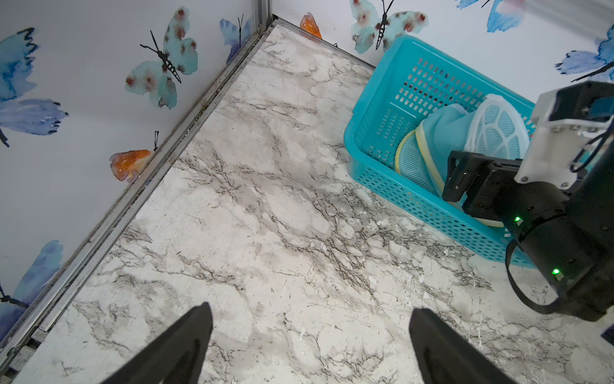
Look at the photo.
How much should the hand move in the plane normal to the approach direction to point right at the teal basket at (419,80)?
20.1cm right / 8.6cm up
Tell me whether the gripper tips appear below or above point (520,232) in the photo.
below
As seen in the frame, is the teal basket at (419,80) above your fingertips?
yes
